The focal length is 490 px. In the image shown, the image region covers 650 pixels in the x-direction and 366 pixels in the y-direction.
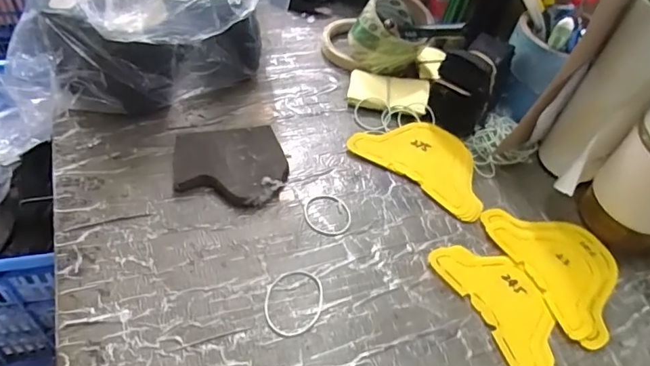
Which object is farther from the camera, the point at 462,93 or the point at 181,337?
the point at 462,93

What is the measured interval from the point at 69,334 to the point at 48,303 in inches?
14.92

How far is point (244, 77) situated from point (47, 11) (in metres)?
0.215

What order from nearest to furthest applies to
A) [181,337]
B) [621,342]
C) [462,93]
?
[181,337] → [621,342] → [462,93]

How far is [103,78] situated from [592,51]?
1.506 ft

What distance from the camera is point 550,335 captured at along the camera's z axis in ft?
1.377

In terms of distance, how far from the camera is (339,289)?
425 mm

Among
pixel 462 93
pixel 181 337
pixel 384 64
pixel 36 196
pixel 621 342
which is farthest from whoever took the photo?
pixel 36 196

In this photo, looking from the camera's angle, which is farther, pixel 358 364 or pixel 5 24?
pixel 5 24

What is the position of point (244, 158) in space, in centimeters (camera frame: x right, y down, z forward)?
(-8.0, -2.5, 48.5)

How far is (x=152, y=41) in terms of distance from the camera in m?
0.414

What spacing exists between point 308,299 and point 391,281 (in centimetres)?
7.7

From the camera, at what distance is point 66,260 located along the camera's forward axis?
1.315ft

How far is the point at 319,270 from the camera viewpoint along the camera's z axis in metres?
0.432

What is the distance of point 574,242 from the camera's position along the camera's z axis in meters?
0.484

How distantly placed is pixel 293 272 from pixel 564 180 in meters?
0.274

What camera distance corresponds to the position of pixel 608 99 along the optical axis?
458 mm

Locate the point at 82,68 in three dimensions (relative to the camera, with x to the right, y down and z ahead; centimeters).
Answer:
(-23.0, -10.8, 45.6)

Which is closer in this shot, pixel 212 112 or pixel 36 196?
pixel 212 112

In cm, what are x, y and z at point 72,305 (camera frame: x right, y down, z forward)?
(-19.7, 9.6, 38.0)

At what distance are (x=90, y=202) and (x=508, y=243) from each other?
392mm

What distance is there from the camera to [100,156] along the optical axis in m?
0.478

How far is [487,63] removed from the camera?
0.519 m
